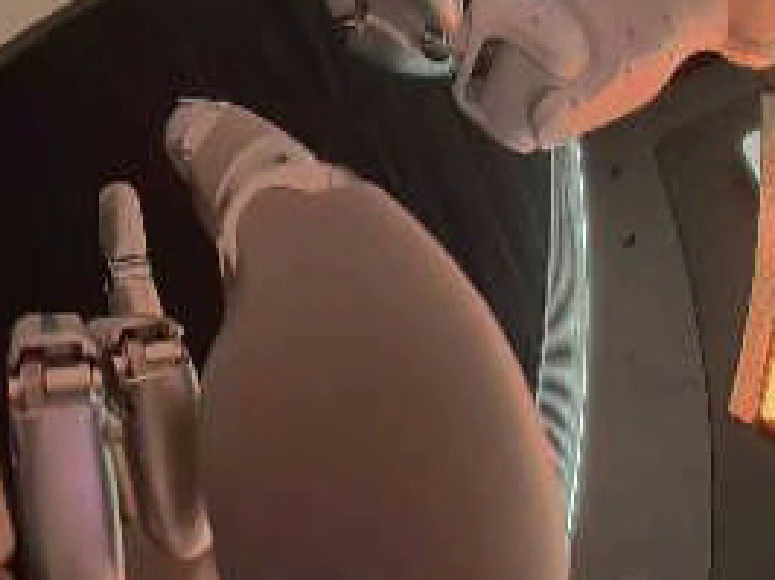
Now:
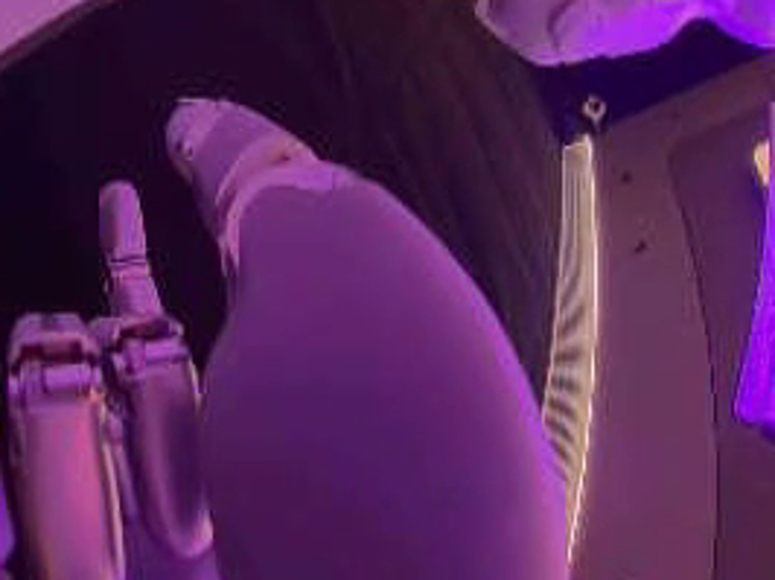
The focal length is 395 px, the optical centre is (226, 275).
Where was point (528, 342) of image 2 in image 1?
[521, 339]
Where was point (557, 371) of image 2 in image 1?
[549, 371]
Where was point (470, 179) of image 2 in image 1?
[458, 178]
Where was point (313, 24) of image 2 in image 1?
[296, 27]
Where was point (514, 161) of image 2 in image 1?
[502, 159]
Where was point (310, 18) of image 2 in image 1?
[293, 21]
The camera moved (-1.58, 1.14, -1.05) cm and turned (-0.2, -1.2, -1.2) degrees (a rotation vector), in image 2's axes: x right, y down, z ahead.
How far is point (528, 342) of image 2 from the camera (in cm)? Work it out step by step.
Same point in image 1: (521, 339)
Lens distortion: too large to triangulate
Estimated depth: about 128.2 cm
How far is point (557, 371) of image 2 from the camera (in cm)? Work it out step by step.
Same point in image 1: (549, 371)
Lens distortion: too large to triangulate
Estimated depth: about 131.5 cm
